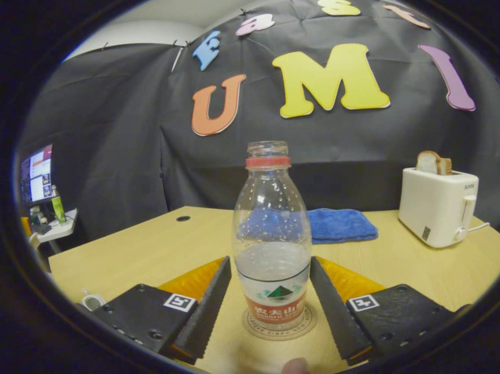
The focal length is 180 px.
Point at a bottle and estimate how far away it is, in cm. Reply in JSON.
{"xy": [272, 235], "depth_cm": 11.5}
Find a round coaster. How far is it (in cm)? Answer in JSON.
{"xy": [305, 326], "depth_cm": 14.8}
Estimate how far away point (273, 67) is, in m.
0.522
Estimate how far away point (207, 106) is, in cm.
70.1
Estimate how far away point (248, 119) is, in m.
0.622
